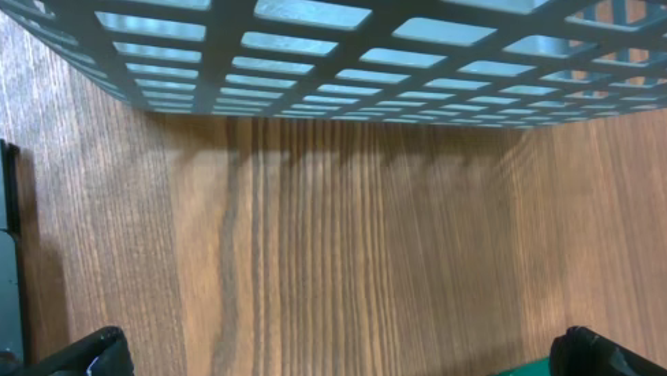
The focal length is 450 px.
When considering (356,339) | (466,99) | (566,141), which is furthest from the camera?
(566,141)

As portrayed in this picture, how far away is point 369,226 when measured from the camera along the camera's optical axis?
1.106 feet

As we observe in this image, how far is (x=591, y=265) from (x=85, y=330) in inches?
16.41

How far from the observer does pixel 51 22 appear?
11.9 cm

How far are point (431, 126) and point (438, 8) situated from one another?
0.261m

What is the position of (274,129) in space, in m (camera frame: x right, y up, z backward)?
(-0.042, 0.042, -0.321)

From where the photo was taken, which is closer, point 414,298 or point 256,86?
point 256,86

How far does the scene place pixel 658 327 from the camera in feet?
1.404

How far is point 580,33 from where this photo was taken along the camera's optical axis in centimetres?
12.3

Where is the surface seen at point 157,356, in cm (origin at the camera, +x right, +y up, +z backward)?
(-11.1, -10.7, -28.3)

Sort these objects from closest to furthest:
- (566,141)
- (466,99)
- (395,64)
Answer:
1. (395,64)
2. (466,99)
3. (566,141)

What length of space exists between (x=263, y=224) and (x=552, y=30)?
230 millimetres

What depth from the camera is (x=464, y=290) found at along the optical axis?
358mm

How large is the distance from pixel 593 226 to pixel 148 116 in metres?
0.397

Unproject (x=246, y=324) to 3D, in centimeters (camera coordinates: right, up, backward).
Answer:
(-5.9, -9.3, -30.2)

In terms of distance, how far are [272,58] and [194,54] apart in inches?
0.97

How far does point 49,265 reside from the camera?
269 mm

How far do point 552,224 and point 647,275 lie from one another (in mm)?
131

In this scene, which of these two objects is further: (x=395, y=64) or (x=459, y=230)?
(x=459, y=230)

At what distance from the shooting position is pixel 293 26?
4.72 inches

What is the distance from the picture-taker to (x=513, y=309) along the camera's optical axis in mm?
373

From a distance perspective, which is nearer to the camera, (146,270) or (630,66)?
(630,66)

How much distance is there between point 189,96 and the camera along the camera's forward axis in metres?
0.208
